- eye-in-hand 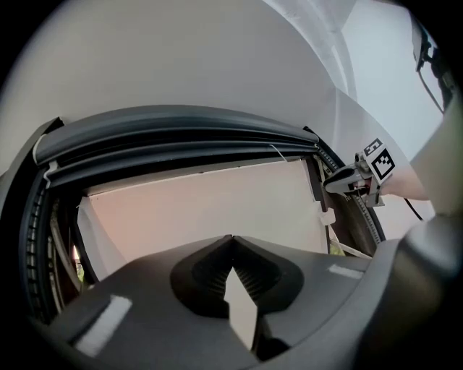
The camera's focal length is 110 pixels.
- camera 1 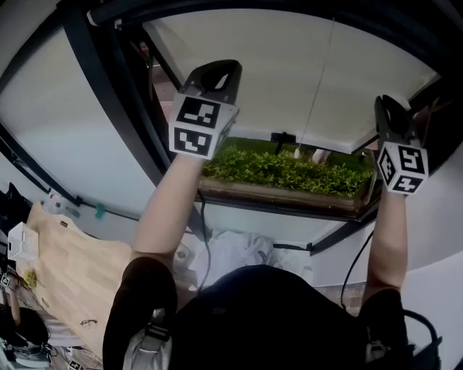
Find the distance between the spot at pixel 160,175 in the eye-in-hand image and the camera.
18.0 centimeters.
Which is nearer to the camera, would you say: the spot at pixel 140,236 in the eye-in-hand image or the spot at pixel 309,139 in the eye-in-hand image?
The spot at pixel 140,236 in the eye-in-hand image.
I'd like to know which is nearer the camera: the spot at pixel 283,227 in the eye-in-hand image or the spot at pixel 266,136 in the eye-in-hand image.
The spot at pixel 266,136 in the eye-in-hand image.
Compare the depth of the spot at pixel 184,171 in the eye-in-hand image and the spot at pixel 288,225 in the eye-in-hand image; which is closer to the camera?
The spot at pixel 184,171 in the eye-in-hand image.
